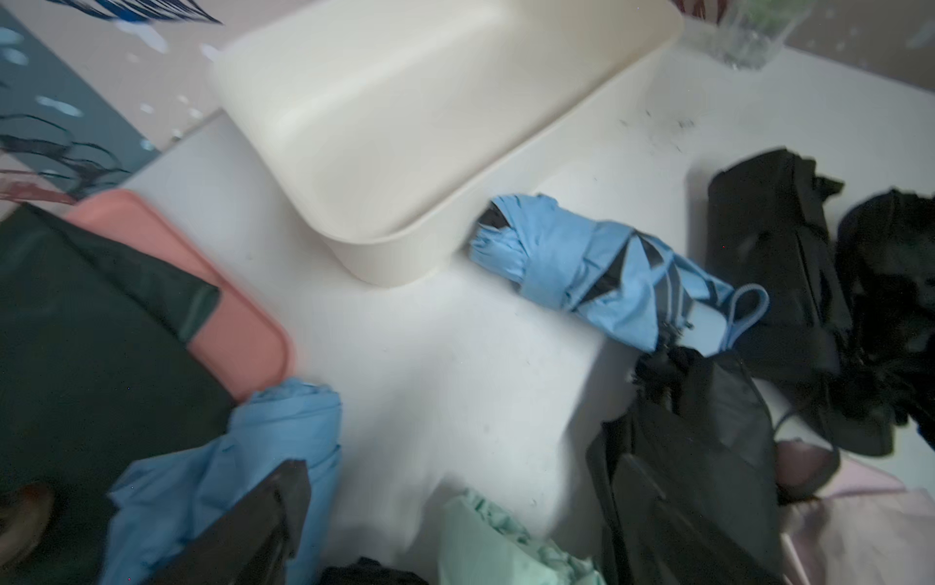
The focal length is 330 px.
- Work out how far the dark green cloth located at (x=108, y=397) is from the camera's viewpoint.
- 8.8 inches
- If you want to line up with the dark green cloth, is it a left or a right move?
- Left
- Where does the pink tray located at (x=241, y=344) sit laterally compared with the fingertips?
- 6.4 inches left
- How much distance separates the camera from the pink tray?
- 9.6 inches
